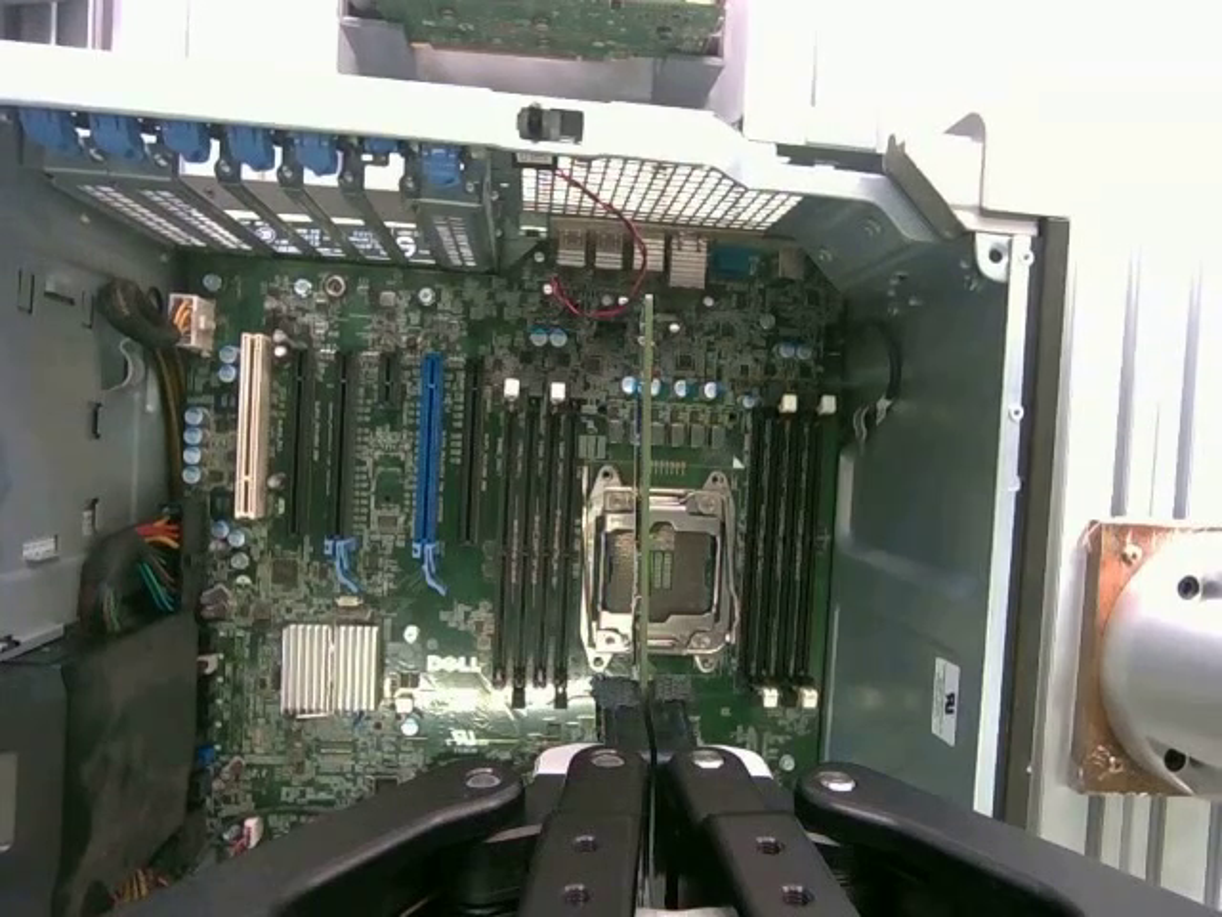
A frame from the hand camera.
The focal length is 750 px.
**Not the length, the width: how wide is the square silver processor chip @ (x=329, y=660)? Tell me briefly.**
Looks like 44 mm.

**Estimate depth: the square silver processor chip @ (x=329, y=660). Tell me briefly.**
Depth: 361 mm.

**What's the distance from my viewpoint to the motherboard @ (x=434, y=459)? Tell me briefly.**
The camera is 359 mm from the motherboard @ (x=434, y=459).

